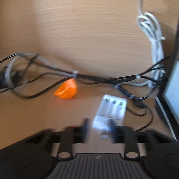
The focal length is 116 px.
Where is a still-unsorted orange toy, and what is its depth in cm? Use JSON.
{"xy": [66, 90], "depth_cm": 23.5}
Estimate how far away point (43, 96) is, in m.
0.250
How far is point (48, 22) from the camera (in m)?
0.216
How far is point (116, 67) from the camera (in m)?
0.282
